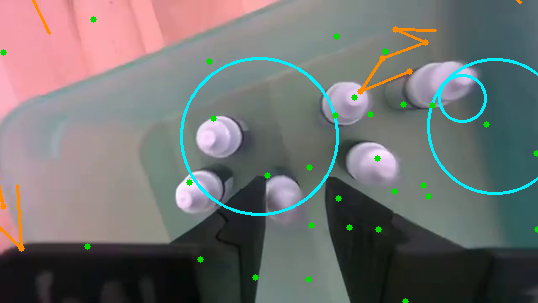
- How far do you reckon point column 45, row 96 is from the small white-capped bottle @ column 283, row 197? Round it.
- about 0.15 m
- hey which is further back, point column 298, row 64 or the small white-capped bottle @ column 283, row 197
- point column 298, row 64
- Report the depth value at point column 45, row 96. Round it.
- about 0.16 m
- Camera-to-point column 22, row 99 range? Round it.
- about 0.16 m
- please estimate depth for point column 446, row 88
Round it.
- about 0.10 m
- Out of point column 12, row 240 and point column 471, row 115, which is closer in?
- point column 471, row 115
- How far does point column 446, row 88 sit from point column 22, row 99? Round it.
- about 0.22 m
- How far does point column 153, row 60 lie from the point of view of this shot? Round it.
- about 0.15 m
